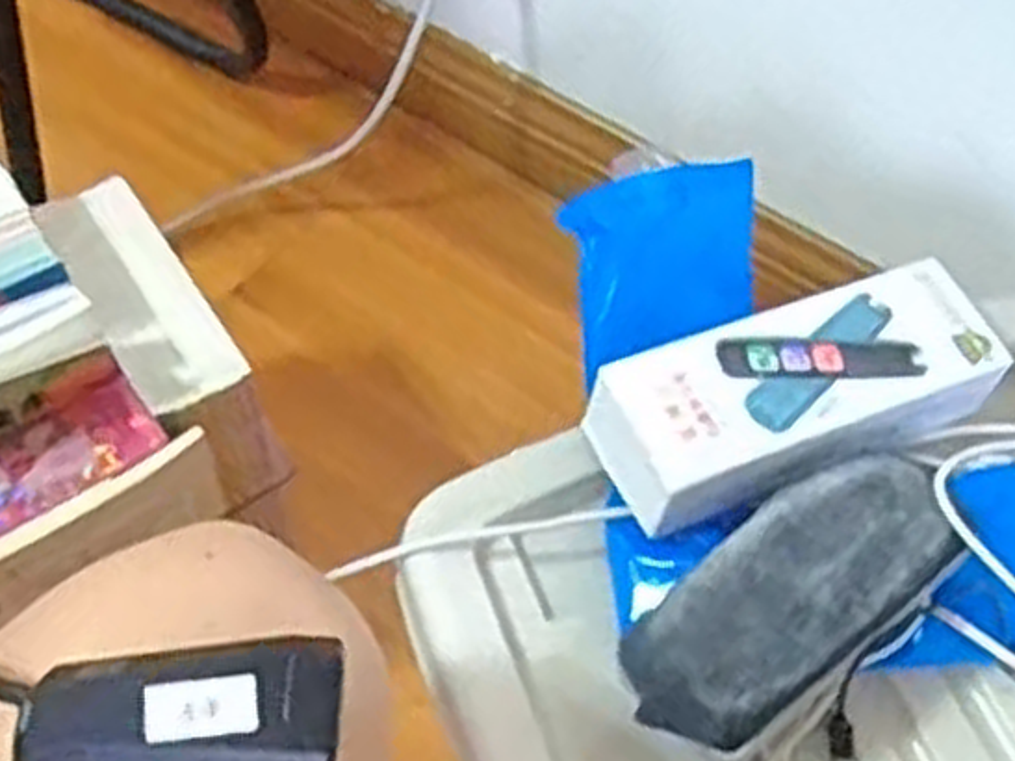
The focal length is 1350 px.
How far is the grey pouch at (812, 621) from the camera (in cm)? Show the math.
Opposite edges: (649, 727), (929, 471)
Physical size ≈ 14.3 cm
Apparent size = √((929 - 649)² + (727 - 471)²) = 379 px
Distance = focal length × physical size / apparent size = 1350 × 14.3 / 379 = 50.9 cm
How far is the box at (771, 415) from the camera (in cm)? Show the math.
Opposite edges: (601, 462), (984, 317)
Physical size ≈ 17.4 cm
Apparent size = √((984 - 601)² + (462 - 317)²) = 410 px
Distance = focal length × physical size / apparent size = 1350 × 17.4 / 410 = 57.3 cm
